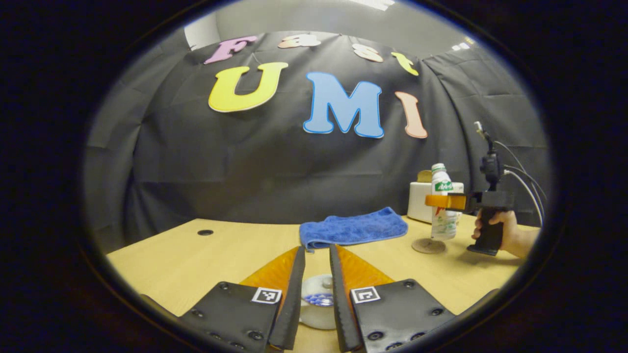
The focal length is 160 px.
So how much further back is the point at <317, 113> than the point at <288, 270>, then?
[a] 47 cm
[b] 68 cm
[c] 32 cm

a

depth from camera for the black cloth backdrop located at <235, 162>
[a] 11 cm
[b] 24 cm
[c] 53 cm
[d] 117 cm

c

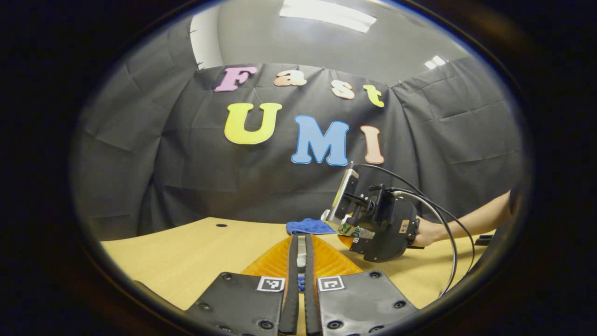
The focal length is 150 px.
depth from camera for the point at <331, 239>
[a] 53 cm
[b] 77 cm

a

